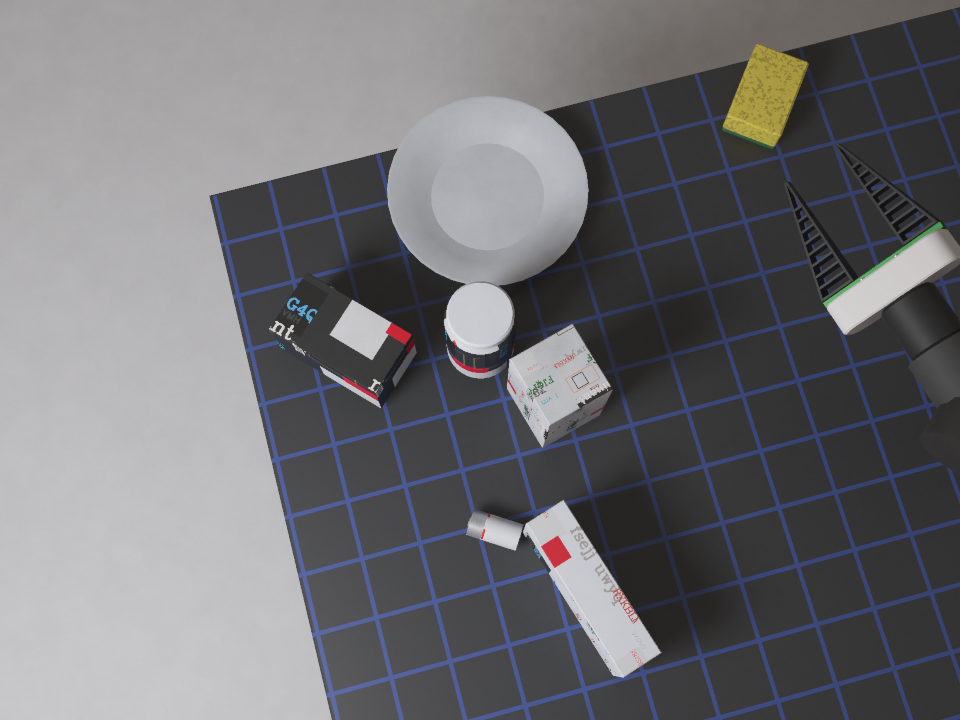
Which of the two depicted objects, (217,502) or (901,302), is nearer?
(901,302)

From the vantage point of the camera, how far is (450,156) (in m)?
1.306

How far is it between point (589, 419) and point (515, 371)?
0.133m

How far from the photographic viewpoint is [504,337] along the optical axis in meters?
1.136

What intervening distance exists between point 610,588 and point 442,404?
0.838 ft

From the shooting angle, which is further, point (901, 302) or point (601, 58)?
point (601, 58)

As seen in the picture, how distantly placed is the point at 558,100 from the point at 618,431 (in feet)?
3.173

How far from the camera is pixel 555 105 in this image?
2.074m

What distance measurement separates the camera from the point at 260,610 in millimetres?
1892

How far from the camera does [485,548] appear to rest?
122.0 centimetres

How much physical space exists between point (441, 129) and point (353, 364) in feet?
0.919

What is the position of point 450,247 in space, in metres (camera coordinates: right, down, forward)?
(-0.030, -0.114, 1.280)

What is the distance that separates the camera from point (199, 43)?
2099 mm

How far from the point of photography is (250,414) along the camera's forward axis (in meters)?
1.959

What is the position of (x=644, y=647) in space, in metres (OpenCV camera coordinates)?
(0.145, 0.253, 1.112)

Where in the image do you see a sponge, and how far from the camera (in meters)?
(765, 96), 1.287 meters

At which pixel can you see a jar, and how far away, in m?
(480, 329), 1.136 m

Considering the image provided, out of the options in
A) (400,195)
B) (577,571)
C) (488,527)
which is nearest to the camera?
(577,571)

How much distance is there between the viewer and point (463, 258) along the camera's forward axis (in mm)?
1276
